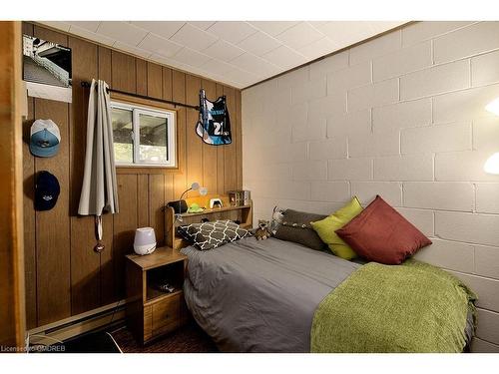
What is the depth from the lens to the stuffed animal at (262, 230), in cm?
239.8
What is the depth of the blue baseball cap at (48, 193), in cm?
172.6
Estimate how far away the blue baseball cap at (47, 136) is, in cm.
169.8
